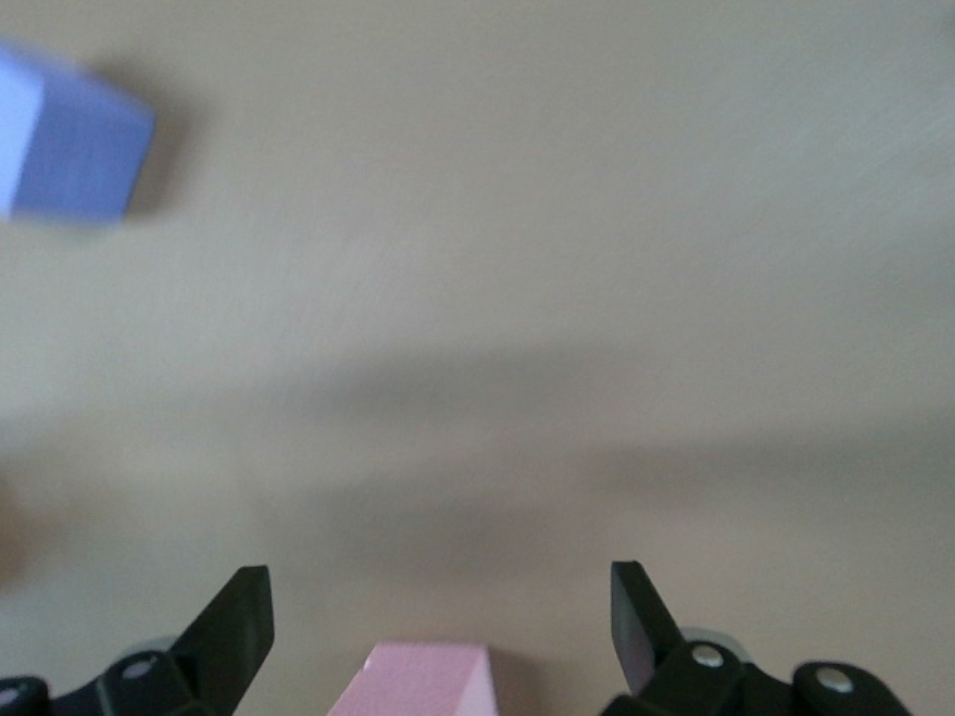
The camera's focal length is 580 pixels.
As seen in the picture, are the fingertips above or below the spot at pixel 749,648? above
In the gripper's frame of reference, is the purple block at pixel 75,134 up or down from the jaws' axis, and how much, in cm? 14.8 centimeters up
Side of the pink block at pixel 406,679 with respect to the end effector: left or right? left
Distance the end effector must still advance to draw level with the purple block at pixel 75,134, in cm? 10.7 centimeters
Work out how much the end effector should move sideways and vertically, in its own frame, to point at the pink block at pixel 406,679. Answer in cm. 2.4 centimeters left, then 10.4 centimeters down
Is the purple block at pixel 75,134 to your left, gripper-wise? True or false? true
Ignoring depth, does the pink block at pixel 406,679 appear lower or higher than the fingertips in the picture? lower
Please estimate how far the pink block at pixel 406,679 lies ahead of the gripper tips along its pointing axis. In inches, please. 3.8 inches
